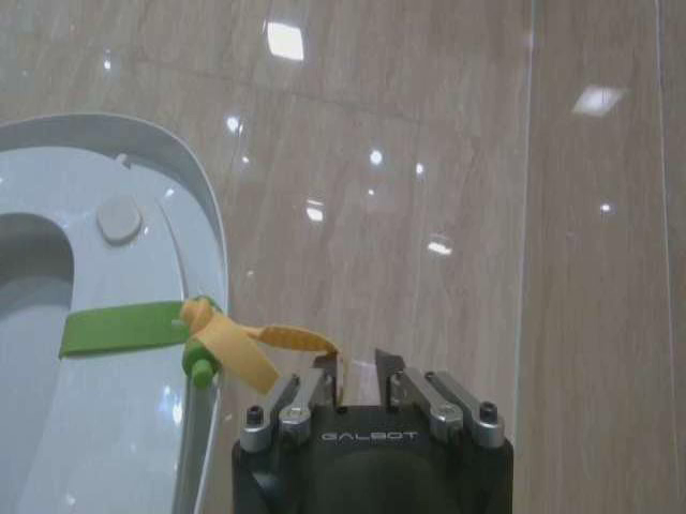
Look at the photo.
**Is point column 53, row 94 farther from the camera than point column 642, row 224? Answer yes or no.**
Yes

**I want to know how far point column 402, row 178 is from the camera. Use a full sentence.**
The distance between the lens and point column 402, row 178 is 589mm.

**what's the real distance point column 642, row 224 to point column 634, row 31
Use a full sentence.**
A straight line from point column 642, row 224 to point column 634, row 31 would be 172mm long.

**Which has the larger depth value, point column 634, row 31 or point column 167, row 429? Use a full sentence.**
Between point column 167, row 429 and point column 634, row 31, the one that lies farther from the camera is point column 634, row 31.

